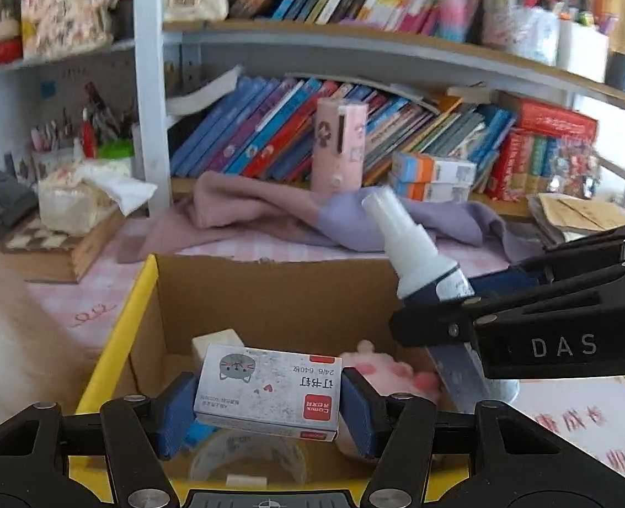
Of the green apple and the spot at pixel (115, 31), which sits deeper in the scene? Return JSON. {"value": null}
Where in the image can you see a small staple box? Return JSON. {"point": [267, 391]}
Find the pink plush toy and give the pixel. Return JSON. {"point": [385, 375]}
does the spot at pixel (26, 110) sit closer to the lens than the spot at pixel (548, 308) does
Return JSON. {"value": false}
